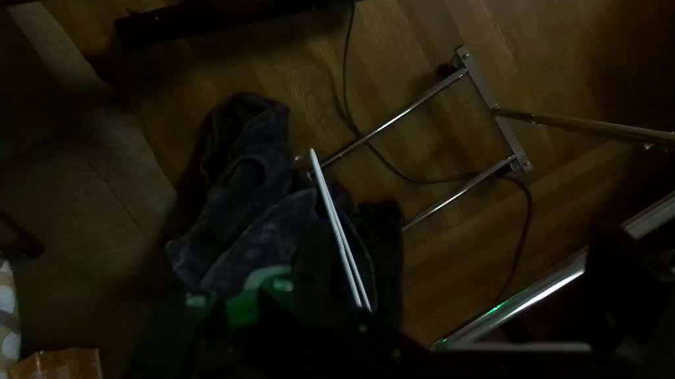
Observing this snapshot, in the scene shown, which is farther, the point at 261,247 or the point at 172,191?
the point at 172,191

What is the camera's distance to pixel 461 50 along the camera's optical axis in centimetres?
117.0

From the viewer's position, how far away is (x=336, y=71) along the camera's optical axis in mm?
1280

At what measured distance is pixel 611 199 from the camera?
1.40 metres

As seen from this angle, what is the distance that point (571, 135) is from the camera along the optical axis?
1352 mm

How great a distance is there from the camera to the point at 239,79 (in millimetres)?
1275

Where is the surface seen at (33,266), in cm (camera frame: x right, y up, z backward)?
(-50.8, -12.9, -84.8)

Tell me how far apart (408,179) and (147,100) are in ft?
2.37

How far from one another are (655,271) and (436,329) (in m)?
1.43

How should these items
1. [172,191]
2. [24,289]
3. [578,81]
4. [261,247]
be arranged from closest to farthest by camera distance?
[261,247], [24,289], [172,191], [578,81]

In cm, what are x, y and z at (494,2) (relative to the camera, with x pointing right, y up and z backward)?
(41.9, 49.8, -126.1)

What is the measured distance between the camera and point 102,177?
880 millimetres

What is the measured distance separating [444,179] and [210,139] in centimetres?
64.6

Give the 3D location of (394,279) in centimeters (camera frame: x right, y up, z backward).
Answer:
(12.6, -19.7, -105.3)

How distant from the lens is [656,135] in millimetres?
608

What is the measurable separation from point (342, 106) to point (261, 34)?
0.28 metres

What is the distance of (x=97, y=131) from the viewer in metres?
1.00

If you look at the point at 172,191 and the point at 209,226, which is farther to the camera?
the point at 172,191

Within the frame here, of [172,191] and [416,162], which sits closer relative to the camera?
[172,191]

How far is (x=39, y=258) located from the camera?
84.8cm

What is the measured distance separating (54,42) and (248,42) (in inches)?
16.67

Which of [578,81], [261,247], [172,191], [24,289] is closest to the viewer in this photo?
[261,247]

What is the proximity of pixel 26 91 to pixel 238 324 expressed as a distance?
0.90 m
